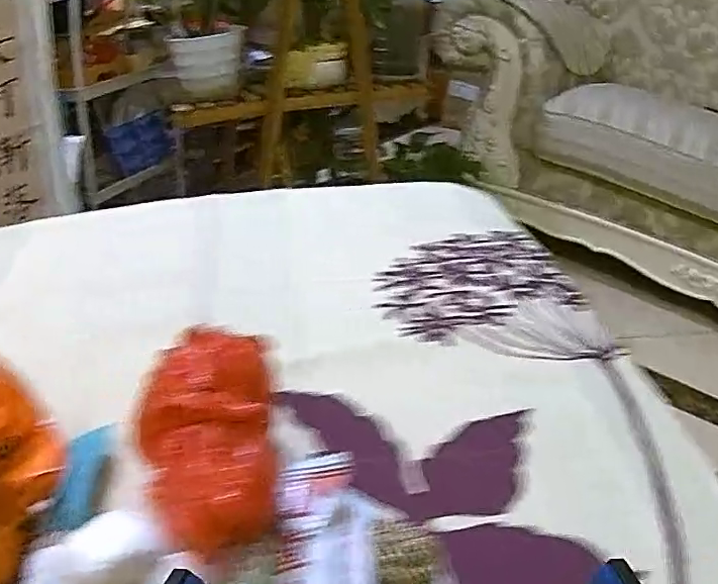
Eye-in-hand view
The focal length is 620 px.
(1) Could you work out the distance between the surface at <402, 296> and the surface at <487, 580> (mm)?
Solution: about 160 millimetres
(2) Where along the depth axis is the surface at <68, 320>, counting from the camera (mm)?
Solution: about 288 millimetres
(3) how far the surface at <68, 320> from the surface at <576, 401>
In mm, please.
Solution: about 242 millimetres
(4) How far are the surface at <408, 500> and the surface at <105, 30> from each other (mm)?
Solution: about 1538 millimetres
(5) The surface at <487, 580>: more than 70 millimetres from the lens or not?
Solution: yes
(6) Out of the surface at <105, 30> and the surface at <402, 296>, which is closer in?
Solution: the surface at <402, 296>
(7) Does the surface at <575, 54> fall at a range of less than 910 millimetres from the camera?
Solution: no
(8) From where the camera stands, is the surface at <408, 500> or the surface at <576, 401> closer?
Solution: the surface at <408, 500>
